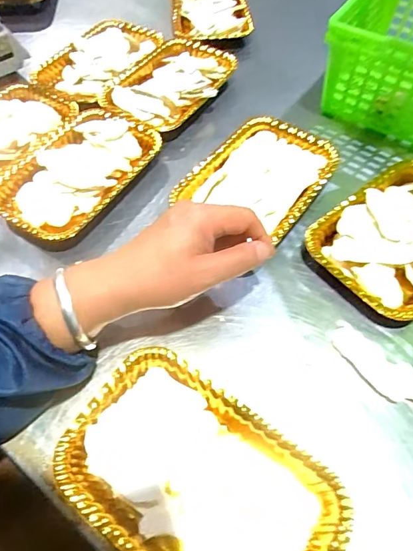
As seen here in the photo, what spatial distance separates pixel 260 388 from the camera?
0.356 m

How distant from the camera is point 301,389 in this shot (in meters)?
0.357

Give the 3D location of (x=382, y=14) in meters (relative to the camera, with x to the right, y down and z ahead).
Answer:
(0.247, -0.366, 0.570)

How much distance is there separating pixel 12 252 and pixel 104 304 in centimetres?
15.9

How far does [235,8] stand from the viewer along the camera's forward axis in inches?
25.47

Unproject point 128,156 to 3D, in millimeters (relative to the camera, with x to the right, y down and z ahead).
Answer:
(-89, -136, 461)

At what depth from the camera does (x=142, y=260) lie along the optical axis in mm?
297

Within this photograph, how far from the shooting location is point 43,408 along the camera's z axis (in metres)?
0.321

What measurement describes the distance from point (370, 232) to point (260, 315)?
0.136m

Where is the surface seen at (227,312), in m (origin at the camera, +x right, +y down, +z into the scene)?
(0.019, 0.033, 0.384)

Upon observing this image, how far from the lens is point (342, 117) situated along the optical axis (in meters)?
0.528

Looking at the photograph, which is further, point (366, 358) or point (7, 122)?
point (7, 122)

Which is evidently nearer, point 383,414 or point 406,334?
point 383,414

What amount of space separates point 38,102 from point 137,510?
1.527 feet

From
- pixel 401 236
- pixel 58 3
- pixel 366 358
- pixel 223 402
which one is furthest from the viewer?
pixel 58 3

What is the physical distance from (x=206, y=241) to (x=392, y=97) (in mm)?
326

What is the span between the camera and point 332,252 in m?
0.416

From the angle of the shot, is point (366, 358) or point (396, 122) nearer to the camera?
point (366, 358)

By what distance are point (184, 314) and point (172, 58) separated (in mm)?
388

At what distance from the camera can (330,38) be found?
0.453 meters

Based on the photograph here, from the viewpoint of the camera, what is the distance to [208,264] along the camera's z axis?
301 mm

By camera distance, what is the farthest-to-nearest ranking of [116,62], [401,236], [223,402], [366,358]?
[116,62]
[401,236]
[366,358]
[223,402]

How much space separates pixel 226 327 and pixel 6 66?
45.8cm
